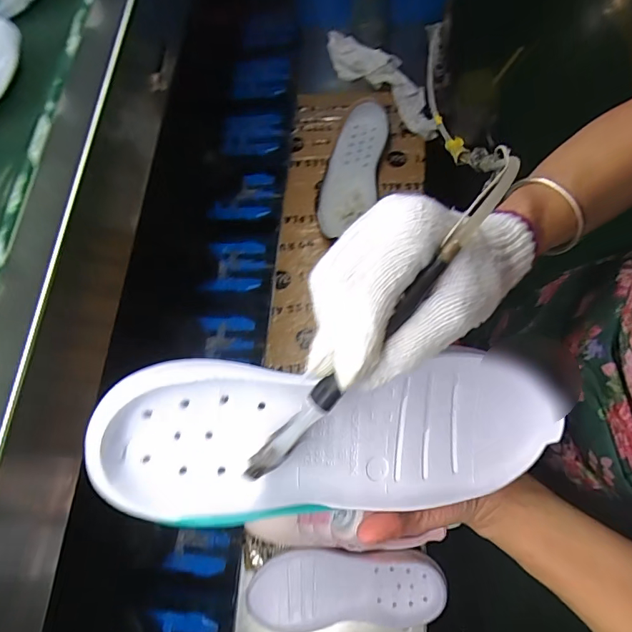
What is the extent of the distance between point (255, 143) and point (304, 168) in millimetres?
128

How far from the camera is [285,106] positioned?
82.4cm

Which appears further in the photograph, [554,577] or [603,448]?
[603,448]

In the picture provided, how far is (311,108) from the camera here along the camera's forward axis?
2.466 ft

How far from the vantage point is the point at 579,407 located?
0.343 metres

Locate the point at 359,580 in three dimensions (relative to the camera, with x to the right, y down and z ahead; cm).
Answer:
(5.3, 31.9, 52.2)

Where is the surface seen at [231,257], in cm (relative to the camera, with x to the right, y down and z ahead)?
(-14.5, -10.0, 74.0)

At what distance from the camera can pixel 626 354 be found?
0.281 m

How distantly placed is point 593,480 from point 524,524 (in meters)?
0.076

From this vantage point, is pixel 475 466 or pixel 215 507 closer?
pixel 215 507

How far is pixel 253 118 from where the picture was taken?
81.2 centimetres

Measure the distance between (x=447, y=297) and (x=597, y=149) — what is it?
0.652ft

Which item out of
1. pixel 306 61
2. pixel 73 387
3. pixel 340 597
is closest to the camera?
pixel 340 597

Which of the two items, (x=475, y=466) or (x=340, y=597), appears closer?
(x=475, y=466)

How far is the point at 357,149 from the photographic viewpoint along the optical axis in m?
0.707

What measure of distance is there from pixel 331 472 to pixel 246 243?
542 millimetres

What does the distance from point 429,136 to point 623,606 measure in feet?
2.141

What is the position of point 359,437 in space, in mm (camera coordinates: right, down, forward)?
(28, 78, 280)

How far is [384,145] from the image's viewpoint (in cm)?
70.6

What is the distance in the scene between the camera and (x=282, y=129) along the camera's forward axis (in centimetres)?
80.6

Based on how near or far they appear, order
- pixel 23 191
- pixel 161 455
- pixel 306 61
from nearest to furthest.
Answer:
pixel 161 455, pixel 23 191, pixel 306 61

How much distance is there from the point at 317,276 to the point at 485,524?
0.725 ft

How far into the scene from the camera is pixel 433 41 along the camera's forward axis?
22.53 inches
